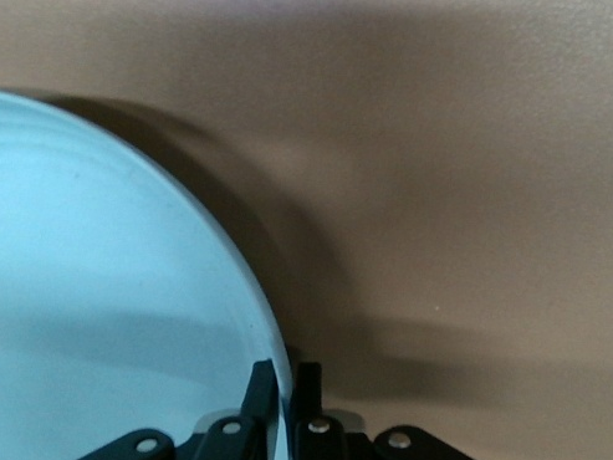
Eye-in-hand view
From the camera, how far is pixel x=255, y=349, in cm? About 16.1 cm from the camera.
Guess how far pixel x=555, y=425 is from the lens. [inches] Maybe 5.6 in.
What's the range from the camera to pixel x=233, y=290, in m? Maybe 0.156 m.
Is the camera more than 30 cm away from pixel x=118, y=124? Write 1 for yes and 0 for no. 0
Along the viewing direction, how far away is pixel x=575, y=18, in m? It's 0.102 m away.
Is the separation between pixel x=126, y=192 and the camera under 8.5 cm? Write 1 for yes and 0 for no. 0
